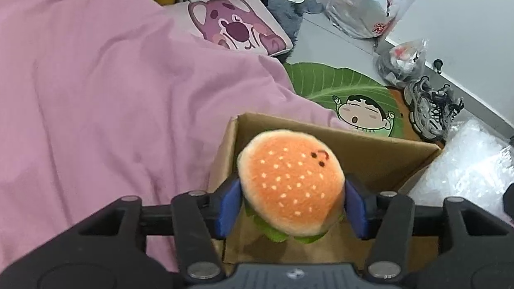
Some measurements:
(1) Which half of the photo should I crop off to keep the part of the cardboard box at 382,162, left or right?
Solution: left
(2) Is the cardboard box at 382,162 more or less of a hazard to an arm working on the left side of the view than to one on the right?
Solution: less
